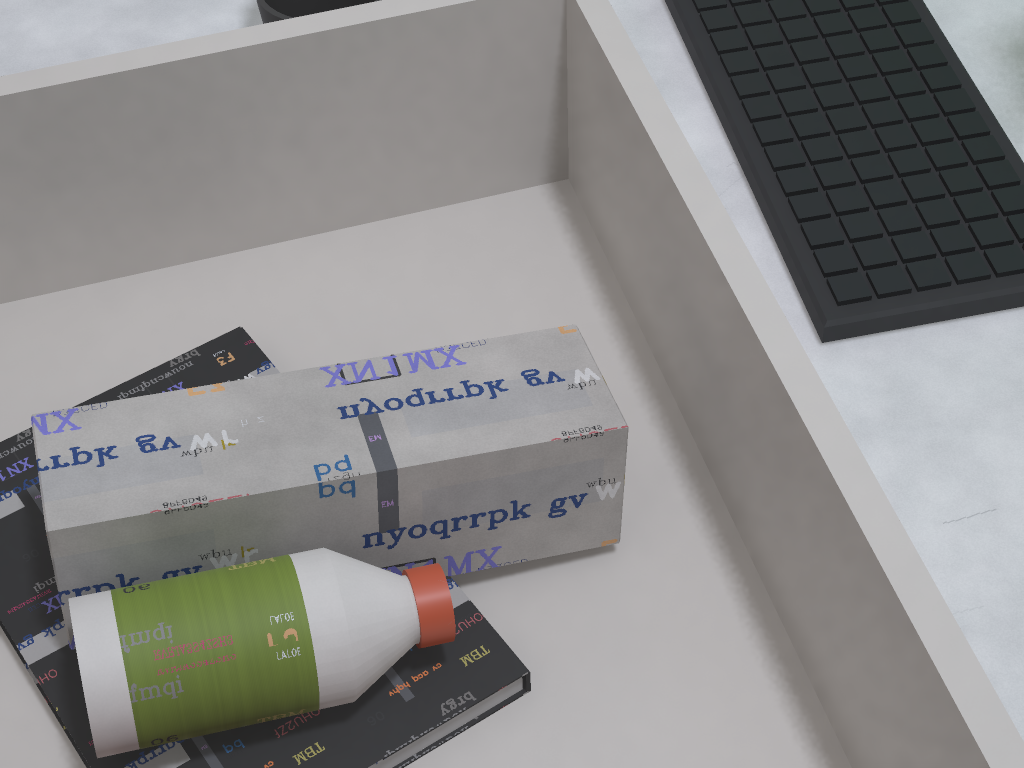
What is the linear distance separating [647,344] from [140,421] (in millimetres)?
243

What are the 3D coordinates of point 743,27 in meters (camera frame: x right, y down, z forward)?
(0.122, -0.189, 0.976)

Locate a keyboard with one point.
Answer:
[865,157]

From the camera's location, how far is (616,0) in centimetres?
102.0

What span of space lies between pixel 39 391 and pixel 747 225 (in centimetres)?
34.2

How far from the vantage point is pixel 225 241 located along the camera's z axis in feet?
2.891

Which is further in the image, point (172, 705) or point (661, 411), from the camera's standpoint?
point (661, 411)

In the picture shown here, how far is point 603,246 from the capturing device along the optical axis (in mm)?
878

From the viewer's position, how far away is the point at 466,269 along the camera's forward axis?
875mm

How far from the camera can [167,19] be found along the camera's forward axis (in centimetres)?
102.1

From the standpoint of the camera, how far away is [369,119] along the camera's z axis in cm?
85.4

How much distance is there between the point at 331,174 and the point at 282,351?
0.298 ft

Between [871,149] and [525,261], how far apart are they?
0.180 metres

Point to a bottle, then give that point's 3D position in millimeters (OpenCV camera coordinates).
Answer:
(247, 643), at (-93, 91, 650)

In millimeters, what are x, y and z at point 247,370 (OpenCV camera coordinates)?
(-117, -6, 815)

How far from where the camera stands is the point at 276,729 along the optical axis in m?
0.690

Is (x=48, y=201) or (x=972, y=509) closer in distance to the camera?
(x=972, y=509)

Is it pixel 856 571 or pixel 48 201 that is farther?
pixel 48 201

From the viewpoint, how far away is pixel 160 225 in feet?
2.831
